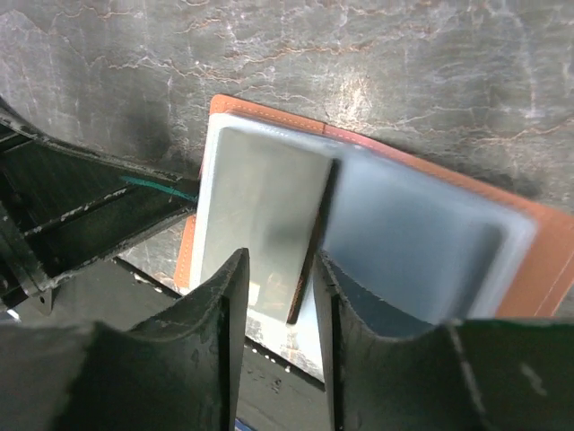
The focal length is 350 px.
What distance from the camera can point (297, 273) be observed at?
0.567 ft

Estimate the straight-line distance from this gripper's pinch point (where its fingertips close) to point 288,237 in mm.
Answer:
21

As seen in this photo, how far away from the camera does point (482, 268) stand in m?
0.137

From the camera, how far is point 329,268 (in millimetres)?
119

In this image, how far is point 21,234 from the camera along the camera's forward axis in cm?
13.8

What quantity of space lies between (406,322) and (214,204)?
0.124m

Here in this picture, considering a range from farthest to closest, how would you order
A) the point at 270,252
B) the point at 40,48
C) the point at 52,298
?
the point at 52,298, the point at 40,48, the point at 270,252

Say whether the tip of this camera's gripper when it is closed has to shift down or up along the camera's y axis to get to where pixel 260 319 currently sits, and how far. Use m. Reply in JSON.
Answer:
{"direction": "down", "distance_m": 0.038}

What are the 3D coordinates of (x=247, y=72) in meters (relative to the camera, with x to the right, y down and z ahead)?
(-0.018, -0.067, 0.162)

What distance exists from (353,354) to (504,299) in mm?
96

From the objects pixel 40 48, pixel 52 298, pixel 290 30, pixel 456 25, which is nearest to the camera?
pixel 456 25

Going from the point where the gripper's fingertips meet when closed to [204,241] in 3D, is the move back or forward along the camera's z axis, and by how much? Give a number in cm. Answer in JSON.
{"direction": "forward", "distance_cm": 3.8}

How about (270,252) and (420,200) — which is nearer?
(420,200)

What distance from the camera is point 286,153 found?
15.8cm

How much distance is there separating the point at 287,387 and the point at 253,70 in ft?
0.555

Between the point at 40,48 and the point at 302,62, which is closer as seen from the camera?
the point at 302,62

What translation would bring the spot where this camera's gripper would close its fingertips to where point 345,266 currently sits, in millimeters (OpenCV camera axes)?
(30, 5, 13)

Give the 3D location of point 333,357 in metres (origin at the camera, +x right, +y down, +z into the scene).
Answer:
(0.014, 0.041, 0.101)

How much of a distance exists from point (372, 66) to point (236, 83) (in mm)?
64

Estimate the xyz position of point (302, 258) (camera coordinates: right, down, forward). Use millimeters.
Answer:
(8, 20, 169)

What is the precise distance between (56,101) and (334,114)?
0.187m

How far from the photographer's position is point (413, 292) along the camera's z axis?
0.494 feet

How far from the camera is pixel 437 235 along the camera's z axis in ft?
0.462

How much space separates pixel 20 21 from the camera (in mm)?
221

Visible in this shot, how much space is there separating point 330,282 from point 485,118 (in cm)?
8.3

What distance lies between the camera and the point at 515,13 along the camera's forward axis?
0.115 m

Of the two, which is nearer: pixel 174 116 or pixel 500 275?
pixel 500 275
